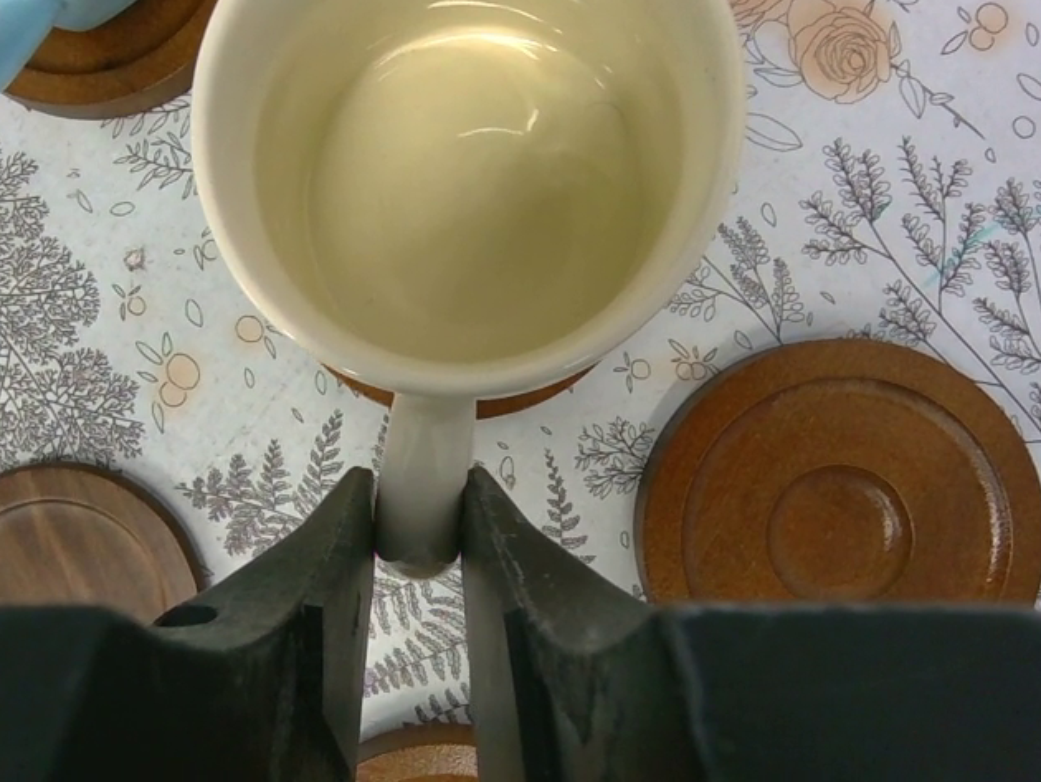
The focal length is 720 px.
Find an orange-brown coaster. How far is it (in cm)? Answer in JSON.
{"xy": [840, 478], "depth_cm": 20.0}
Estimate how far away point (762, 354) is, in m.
0.20
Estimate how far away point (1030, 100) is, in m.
0.20
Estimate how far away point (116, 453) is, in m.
0.22
